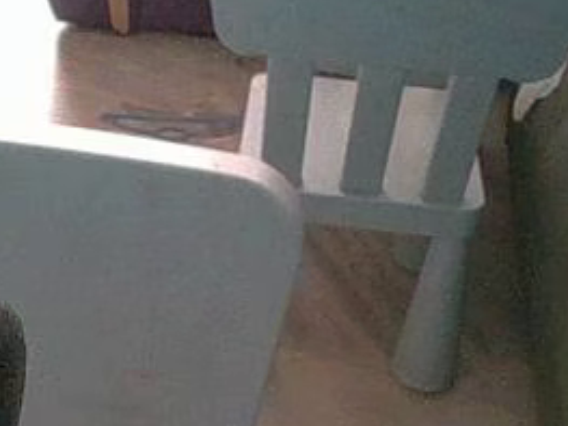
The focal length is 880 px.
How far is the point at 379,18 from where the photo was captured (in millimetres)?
867

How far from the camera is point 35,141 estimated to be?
38.9cm

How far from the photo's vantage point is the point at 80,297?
417 mm

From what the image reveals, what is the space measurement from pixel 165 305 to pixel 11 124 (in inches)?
4.39

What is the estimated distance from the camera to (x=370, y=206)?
40.15 inches

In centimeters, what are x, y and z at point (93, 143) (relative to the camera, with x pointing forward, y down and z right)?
(39.4, -3.0, -8.7)

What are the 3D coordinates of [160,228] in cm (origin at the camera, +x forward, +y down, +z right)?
(40.0, 0.8, -5.7)

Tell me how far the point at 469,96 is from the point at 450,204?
0.473 feet

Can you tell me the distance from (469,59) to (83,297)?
0.585 metres

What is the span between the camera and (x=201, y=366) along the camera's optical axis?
432 millimetres

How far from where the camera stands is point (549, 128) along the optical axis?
104.3cm

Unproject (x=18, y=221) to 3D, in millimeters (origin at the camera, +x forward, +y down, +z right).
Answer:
(402, 5, -125)

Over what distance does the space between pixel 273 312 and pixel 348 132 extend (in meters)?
0.611

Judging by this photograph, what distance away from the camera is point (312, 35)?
2.903 feet

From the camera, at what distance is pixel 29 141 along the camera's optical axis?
1.273 feet

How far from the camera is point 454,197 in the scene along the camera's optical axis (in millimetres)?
1010

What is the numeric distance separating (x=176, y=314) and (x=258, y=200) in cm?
7.3

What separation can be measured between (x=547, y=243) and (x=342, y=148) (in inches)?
9.83
